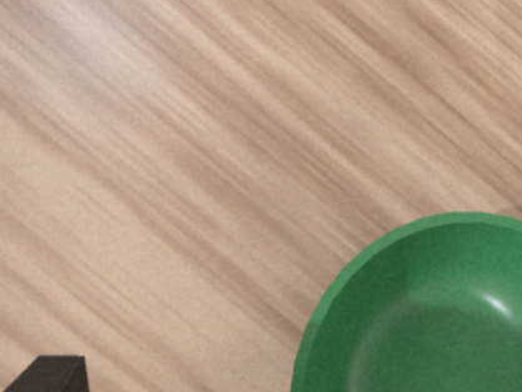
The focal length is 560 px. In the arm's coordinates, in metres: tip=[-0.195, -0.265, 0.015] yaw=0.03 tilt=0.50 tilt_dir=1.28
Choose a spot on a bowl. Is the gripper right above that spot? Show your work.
Bowl: at (468, 363)
Where the gripper would land: (323, 356)
Gap right in the picture ≈ 0.048 m
Gap up in the picture ≈ -0.004 m
Picture right, in the arm's axes = (cos(yaw), sin(yaw)) = (cos(0.03), sin(0.03)) = (1.000, 0.030)
Picture up, in the arm's axes = (-sin(yaw), cos(yaw)) = (-0.030, 1.000)
Move = gap right * picture right + gap up * picture up = 0.048 * (1.000, 0.030) + (-0.004) * (-0.030, 1.000) = (0.048, -0.003) m
Goal = tip + move = (-0.195, -0.265) + (0.048, -0.003) = (-0.147, -0.268) m
Distance to move = sqrt(0.048^2 + (-0.003)^2) = 0.048 m
Lined up (within 0.02 m)? 0.048 >= 0.02, so no
